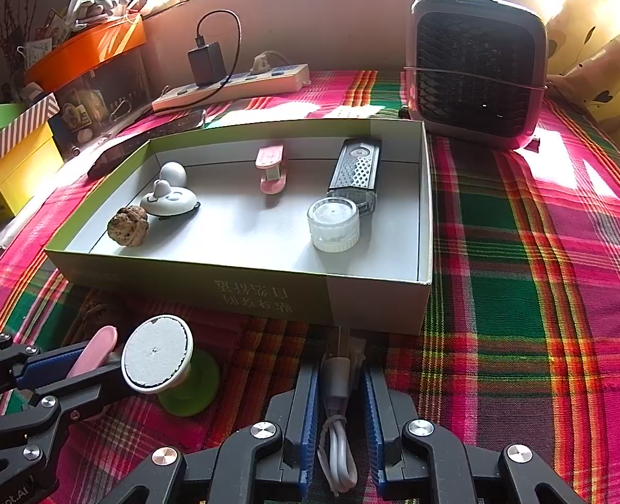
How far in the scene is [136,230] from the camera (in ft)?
0.630

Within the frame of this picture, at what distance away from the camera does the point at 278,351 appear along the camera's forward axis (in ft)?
0.452

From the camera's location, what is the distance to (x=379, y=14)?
0.435 m

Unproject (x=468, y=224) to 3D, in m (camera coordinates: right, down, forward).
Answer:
(0.094, -0.018, 0.177)

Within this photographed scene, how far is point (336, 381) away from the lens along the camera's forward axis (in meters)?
0.117

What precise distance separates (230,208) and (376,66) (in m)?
0.444

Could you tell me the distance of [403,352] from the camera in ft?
0.420

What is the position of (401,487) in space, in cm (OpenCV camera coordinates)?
(2.1, 5.5, 5.9)

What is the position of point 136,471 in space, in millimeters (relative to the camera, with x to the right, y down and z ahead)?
(-43, 51, 56)

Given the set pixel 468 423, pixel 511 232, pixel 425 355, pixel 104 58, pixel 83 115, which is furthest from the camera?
pixel 83 115

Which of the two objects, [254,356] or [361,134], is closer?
[254,356]

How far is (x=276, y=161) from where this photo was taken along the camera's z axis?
0.670ft

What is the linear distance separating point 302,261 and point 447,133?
0.180 meters

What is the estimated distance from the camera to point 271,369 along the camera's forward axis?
5.18 inches

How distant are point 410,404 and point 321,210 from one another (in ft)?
0.372

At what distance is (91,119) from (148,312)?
0.559 m

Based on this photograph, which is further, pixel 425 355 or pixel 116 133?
pixel 116 133

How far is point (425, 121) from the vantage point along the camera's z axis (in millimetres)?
251

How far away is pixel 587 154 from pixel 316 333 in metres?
0.336

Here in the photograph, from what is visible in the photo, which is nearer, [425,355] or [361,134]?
[425,355]

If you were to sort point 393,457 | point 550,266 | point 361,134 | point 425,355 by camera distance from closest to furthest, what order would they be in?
point 393,457 < point 425,355 < point 550,266 < point 361,134

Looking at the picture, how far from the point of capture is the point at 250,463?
6.3 centimetres

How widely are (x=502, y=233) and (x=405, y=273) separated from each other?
7.2cm
